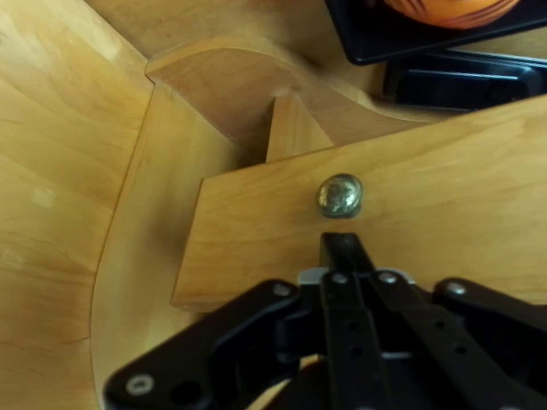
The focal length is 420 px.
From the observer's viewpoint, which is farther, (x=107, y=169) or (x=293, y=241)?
(x=107, y=169)

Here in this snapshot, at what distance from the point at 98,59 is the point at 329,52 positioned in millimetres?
189

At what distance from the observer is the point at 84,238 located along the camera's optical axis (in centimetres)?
30.6

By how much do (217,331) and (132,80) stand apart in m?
0.317

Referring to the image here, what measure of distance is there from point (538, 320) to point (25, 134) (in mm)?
302

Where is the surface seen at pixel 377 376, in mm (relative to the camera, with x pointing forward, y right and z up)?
(78, 19, -32)

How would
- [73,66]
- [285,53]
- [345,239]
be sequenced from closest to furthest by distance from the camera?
[345,239]
[73,66]
[285,53]

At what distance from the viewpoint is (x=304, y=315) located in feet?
0.398

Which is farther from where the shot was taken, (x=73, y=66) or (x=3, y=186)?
(x=73, y=66)

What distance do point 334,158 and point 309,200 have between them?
0.025 metres

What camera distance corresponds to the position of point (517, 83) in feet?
1.094

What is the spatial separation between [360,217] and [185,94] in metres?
0.268

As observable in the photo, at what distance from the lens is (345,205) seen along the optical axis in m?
0.187

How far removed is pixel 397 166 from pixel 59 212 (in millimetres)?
232

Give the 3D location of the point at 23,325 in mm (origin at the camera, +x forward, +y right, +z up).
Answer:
(261, -158, -76)

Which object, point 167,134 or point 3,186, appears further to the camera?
point 167,134

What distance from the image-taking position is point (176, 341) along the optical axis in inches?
3.85

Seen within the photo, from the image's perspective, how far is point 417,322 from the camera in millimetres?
98

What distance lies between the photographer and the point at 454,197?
0.171 m

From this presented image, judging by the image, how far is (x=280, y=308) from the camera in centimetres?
11.3

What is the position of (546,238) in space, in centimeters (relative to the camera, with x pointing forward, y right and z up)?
(14.9, 9.7, -1.2)

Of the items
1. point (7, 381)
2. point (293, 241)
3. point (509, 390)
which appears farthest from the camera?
point (7, 381)

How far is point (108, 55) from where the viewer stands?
346mm
